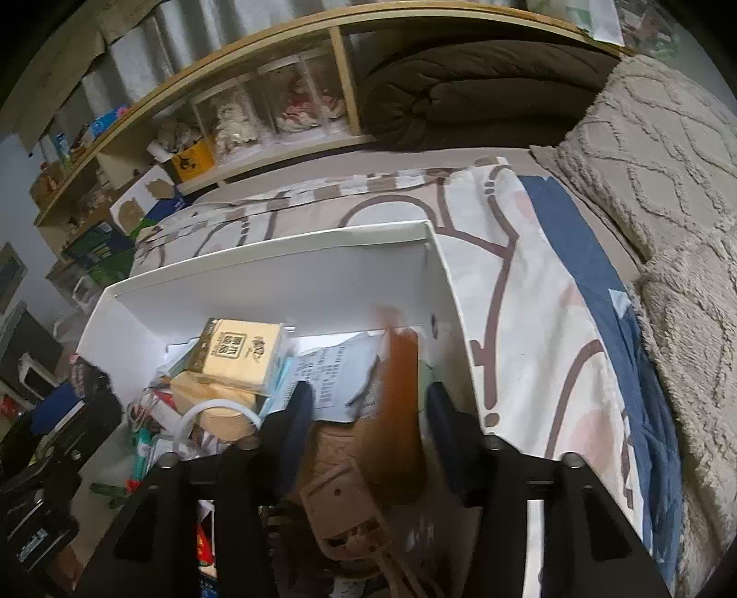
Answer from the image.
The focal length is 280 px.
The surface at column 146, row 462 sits 6.6 inches from the camera.
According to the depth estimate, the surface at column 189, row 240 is 15.0 inches from the camera.
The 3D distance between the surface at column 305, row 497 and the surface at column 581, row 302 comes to 10.5 inches.
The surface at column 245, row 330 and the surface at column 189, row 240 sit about 11.6 inches from each other.
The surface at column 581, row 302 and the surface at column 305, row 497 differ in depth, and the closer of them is the surface at column 305, row 497.
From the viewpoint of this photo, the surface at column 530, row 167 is 15.2 inches away.
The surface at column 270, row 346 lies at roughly 7.8 inches from the camera.
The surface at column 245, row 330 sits 8.1 inches from the camera.
